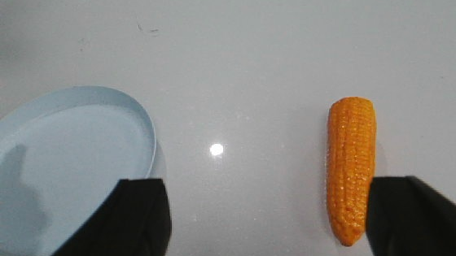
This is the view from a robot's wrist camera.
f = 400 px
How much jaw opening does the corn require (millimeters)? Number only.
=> 38
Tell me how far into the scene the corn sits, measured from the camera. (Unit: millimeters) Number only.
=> 356
